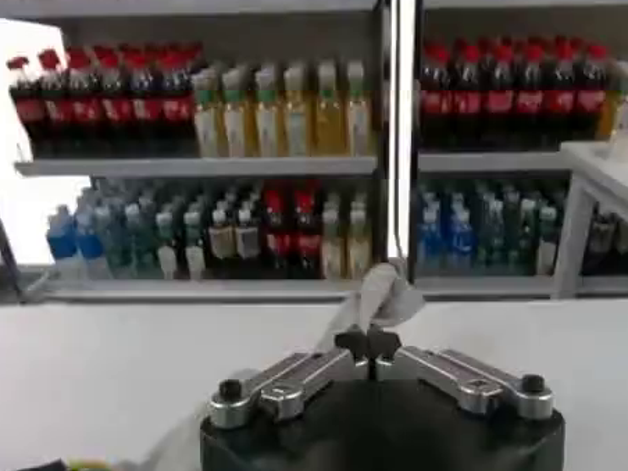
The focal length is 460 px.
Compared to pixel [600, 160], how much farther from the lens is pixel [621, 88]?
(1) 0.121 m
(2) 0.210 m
2
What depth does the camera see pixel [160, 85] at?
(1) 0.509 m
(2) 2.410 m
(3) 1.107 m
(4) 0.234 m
3
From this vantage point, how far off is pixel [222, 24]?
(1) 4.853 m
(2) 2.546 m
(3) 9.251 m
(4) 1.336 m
4
